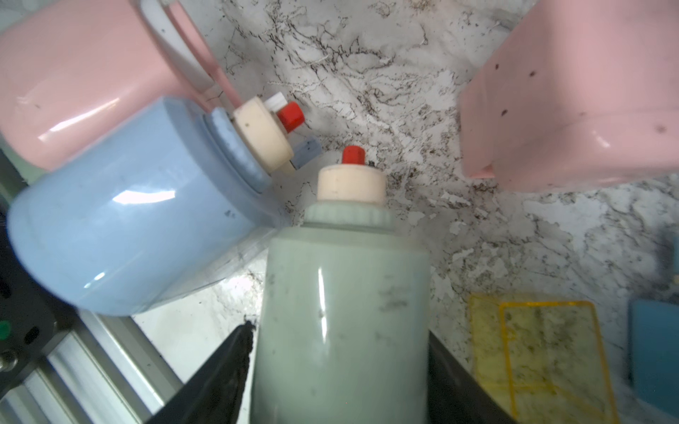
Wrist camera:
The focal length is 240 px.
Input: Can you tell if the surface at (332, 194) is more than 0.2 metres away from the camera?
Output: No.
Input: Can you tell if the surface at (158, 300) is more than 0.06 metres away from the camera?
Output: Yes.
Input: Can you tell if the surface at (141, 89) is more than 0.2 metres away from the camera?
Output: No.
